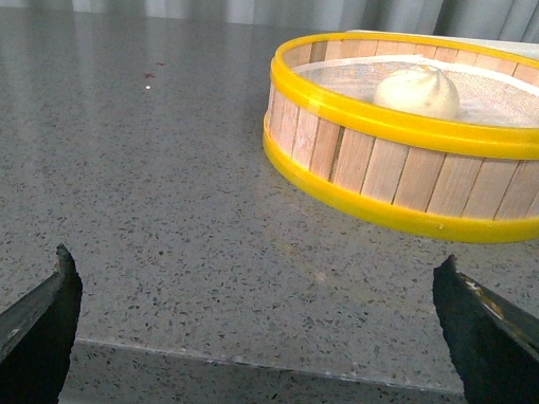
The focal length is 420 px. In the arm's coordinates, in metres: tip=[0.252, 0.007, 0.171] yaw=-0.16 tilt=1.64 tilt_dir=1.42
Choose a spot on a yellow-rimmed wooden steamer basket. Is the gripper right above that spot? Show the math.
Yellow-rimmed wooden steamer basket: at (385, 165)
Going straight down, the gripper lands: below the picture
Error right in the picture ≈ 0.084 m
Error up in the picture ≈ 0.128 m
Picture right, in the arm's axes = (cos(yaw), sin(yaw)) = (cos(-0.16), sin(-0.16)) = (0.987, -0.159)
Picture up, in the arm's axes = (-sin(yaw), cos(yaw)) = (0.159, 0.987)
Move = error right * picture right + error up * picture up = 0.084 * (0.987, -0.159) + 0.128 * (0.159, 0.987) = (0.103, 0.113) m
Goal = tip + move = (0.252, 0.007) + (0.103, 0.113) = (0.355, 0.120) m
Distance to move = sqrt(0.103^2 + 0.113^2) = 0.153 m
Lined up (within 0.02 m)? 0.153 >= 0.02, so no
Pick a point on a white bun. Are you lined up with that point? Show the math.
White bun: at (417, 92)
Going straight down, the gripper lands: below the picture
Error right in the picture ≈ 0.128 m
Error up in the picture ≈ 0.203 m
Picture right, in the arm's axes = (cos(yaw), sin(yaw)) = (cos(-0.16), sin(-0.16)) = (0.987, -0.159)
Picture up, in the arm's axes = (-sin(yaw), cos(yaw)) = (0.159, 0.987)
Move = error right * picture right + error up * picture up = 0.128 * (0.987, -0.159) + 0.203 * (0.159, 0.987) = (0.159, 0.180) m
Goal = tip + move = (0.252, 0.007) + (0.159, 0.180) = (0.411, 0.187) m
Distance to move = sqrt(0.159^2 + 0.180^2) = 0.240 m
Lined up (within 0.02 m)? 0.240 >= 0.02, so no
